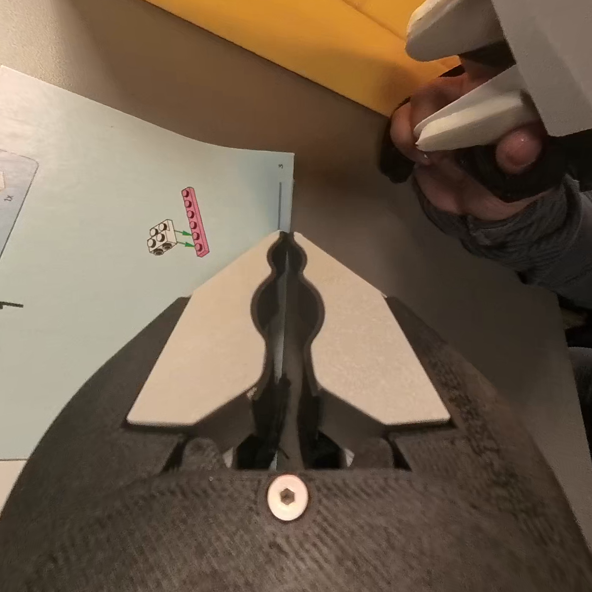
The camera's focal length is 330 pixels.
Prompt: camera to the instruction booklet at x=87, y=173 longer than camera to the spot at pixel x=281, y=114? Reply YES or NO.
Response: NO.

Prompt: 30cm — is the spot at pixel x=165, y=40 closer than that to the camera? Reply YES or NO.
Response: YES.

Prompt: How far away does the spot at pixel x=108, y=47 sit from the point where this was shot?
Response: About 14.0cm.

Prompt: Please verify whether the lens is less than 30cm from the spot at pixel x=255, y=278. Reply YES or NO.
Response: YES.

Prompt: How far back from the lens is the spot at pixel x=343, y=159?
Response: About 20.1cm.

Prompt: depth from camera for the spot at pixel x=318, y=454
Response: About 14.7cm.

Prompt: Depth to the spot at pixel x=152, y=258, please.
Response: About 13.0cm.

